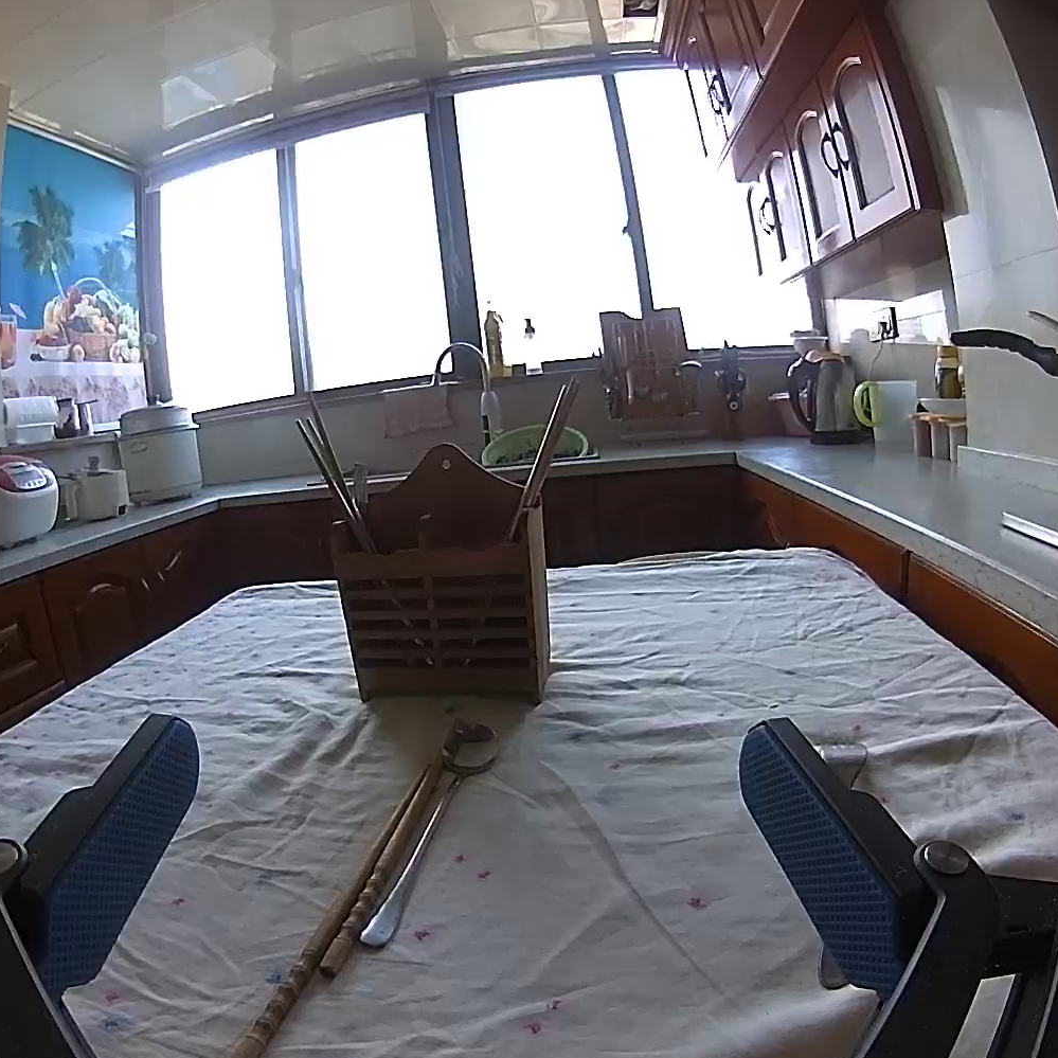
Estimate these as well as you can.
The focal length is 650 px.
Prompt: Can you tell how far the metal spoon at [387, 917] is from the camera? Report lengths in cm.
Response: I'd say 25.0 centimetres.

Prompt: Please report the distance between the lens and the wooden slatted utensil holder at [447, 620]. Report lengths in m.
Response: About 0.471 metres from the camera.

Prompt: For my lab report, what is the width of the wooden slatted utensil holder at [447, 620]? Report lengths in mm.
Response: It's about 155 millimetres across.

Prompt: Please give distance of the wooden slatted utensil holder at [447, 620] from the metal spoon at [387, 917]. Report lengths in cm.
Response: About 24.5 centimetres, straight-line.

